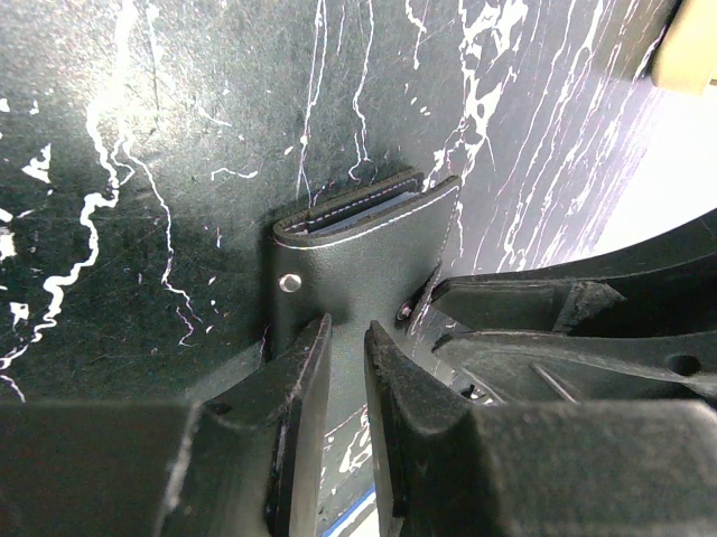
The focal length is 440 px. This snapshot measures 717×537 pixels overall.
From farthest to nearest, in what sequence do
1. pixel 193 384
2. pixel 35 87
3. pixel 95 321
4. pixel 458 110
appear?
pixel 458 110 > pixel 193 384 > pixel 95 321 > pixel 35 87

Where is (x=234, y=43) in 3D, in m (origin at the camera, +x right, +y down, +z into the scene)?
(-0.024, -0.047, 0.089)

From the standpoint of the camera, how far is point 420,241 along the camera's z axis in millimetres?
160

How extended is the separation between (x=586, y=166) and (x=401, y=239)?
0.935 ft

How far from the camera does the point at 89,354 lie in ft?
0.327

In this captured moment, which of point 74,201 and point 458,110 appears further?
point 458,110

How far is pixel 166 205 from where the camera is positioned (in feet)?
0.314

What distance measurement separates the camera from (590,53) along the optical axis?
0.790 feet

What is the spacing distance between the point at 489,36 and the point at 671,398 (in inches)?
5.81

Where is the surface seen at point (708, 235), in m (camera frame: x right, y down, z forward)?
(0.138, -0.014, 0.167)

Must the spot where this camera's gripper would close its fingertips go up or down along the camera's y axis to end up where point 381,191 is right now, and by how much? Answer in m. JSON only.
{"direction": "up", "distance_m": 0.046}

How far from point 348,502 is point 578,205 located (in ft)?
1.092

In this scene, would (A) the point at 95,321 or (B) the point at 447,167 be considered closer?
(A) the point at 95,321

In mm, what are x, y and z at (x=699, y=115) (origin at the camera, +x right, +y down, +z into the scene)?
(435, -194, 540)

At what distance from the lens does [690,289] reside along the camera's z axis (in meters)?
0.167

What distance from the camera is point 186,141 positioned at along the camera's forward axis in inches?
3.62

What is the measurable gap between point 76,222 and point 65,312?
21mm

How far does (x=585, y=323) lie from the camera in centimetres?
18.3

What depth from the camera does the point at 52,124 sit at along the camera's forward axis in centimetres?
7.3

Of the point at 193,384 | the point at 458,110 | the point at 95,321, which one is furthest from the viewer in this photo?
the point at 458,110

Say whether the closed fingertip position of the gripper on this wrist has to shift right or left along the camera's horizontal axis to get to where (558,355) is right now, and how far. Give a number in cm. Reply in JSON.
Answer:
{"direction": "right", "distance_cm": 7.6}

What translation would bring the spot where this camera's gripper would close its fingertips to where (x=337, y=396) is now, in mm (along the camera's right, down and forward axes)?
(-3, 32, 30)

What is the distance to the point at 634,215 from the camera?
2.065ft

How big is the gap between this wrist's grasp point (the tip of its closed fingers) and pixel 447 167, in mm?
82

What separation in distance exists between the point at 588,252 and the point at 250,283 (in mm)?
615

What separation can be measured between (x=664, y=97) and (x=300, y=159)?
52.5 cm
